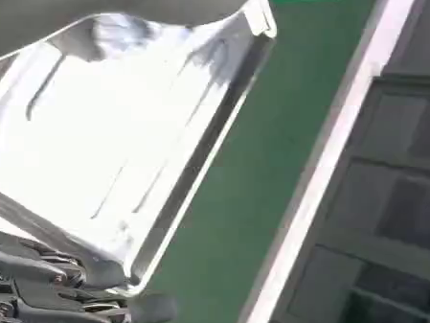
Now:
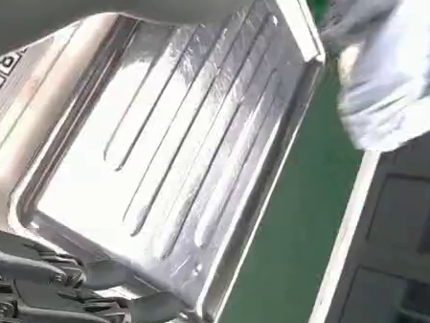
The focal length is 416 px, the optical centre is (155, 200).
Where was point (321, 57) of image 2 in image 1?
[271, 33]
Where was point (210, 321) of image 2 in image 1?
[136, 282]
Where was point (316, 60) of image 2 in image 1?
[265, 35]
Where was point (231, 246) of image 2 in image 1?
[165, 211]
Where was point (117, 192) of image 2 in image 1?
[41, 149]
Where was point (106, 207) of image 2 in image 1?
[29, 163]
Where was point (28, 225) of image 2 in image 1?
out of view
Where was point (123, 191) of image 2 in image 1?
[48, 148]
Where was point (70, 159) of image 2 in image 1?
out of view
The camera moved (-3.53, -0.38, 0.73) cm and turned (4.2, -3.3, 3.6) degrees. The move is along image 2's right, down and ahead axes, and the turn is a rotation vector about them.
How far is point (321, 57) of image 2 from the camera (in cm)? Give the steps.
Match in image 1: (271, 33)
Lens distortion: small
Without the rotation = (271, 33) rotated by (-4.2, 3.3, -3.6) degrees = (284, 57)
Parallax in x = 284 - 321 = -37 px
Pixels from centre = 284 - 155 = 129 px
Depth = (focal length × move right - pixels from centre × move ahead) / parallax = (416 × (-3.53) - 129 × 0.73) / (-37) = (-1468.48 - 94.17) / (-37) = -1562.65 / (-37) = 42.2 cm
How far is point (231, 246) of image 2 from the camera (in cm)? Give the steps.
Match in image 1: (165, 211)
Lens distortion: small
Without the rotation = (165, 211) rotated by (-4.2, 3.3, -3.6) degrees = (191, 240)
Parallax in x = 191 - 231 = -40 px
Pixels from centre = 191 - 155 = 36 px
Depth = (focal length × move right - pixels from centre × move ahead) / parallax = (416 × (-3.53) - 36 × 0.73) / (-40) = (-1468.48 - 26.28) / (-40) = -1494.76 / (-40) = 37.4 cm
